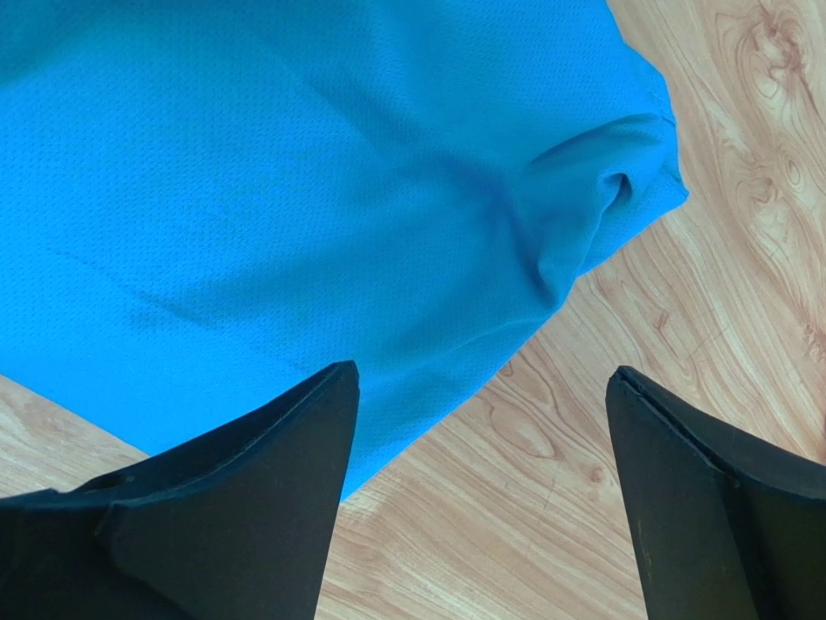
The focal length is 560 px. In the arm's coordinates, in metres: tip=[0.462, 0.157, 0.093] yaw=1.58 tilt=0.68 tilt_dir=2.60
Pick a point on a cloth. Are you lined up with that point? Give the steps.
Cloth: at (136, 253)
Spot straight below the gripper: (409, 303)
Offset right in the picture ≈ -0.086 m
Offset up in the picture ≈ 0.028 m
Picture right, in the arm's axes = (cos(yaw), sin(yaw)) = (cos(1.58), sin(1.58)) = (-0.009, 1.000)
Picture up, in the arm's axes = (-sin(yaw), cos(yaw)) = (-1.000, -0.009)
Move = offset right × picture right + offset up × picture up = -0.086 × (-0.009, 1.000) + 0.028 × (-1.000, -0.009) = (-0.027, -0.086) m
Target = tip + move = (0.462, 0.157) + (-0.027, -0.086) = (0.435, 0.071) m
Distance to move = √((-0.027)² + (-0.086)²) = 0.090 m
Lined up (within 0.02 m)? 0.090 ≥ 0.02, so no
